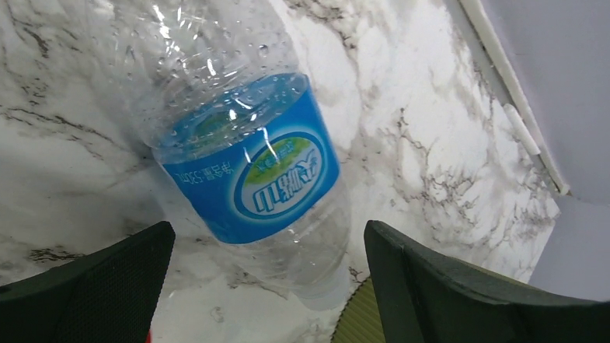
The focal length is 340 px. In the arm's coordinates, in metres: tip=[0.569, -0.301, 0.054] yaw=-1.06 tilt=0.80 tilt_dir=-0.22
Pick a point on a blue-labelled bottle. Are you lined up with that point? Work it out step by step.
Blue-labelled bottle: pixel (260, 152)
Where the gripper would land if lowered vertically: (230, 202)
Error right in the image ≈ -0.019 m (as if seen from straight overhead; perspective puts the point's pixel right of the landing spot)
Error up in the image ≈ 0.040 m
Image right, in the arm's axes = (cos(yaw), sin(yaw)) = (cos(-1.06), sin(-1.06)) = (0.489, -0.872)
Image up, in the arm's axes = (-sin(yaw), cos(yaw)) = (0.872, 0.489)
Move = error right × image right + error up × image up = -0.019 × (0.489, -0.872) + 0.040 × (0.872, 0.489) = (0.026, 0.036) m
New position = tip + move = (0.569, -0.301) + (0.026, 0.036) = (0.595, -0.265) m
Length of the move = √(0.026² + 0.036²) = 0.044 m
Lined up (within 0.02 m)? 0.044 ≥ 0.02, so no
